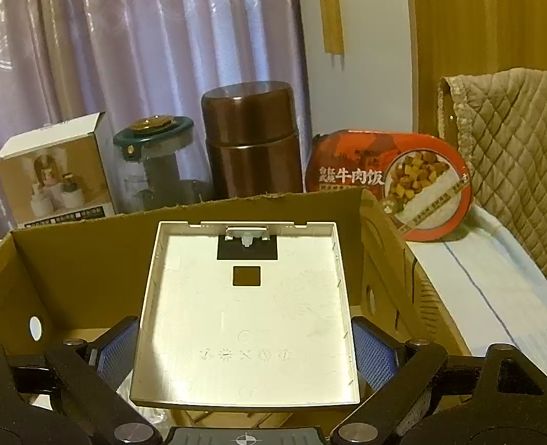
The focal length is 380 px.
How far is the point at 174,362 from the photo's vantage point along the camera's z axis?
124 millimetres

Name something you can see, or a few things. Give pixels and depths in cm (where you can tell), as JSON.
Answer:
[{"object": "brown cardboard box", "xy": [194, 213]}, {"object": "flat square white plastic tray", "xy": [246, 316], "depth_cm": 13.8}]

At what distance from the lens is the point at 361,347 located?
0.384 feet

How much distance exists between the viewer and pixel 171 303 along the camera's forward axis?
140 millimetres

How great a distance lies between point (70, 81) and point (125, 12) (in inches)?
12.13

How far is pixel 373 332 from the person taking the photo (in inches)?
4.46

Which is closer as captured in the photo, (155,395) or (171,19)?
(155,395)

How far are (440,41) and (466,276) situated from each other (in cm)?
33.3

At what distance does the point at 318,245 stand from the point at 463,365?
3.51 inches

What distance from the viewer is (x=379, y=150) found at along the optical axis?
1.449ft

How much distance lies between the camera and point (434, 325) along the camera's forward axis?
0.179 metres

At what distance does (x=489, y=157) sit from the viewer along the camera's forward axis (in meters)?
0.503

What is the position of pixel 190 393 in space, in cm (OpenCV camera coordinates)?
(-2.7, 5.7, 11.8)

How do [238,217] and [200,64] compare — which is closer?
[238,217]

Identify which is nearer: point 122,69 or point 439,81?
point 439,81

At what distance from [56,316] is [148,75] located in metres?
1.088

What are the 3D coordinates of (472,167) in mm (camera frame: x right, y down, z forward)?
(289, -80, 499)

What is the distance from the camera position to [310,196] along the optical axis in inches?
12.12
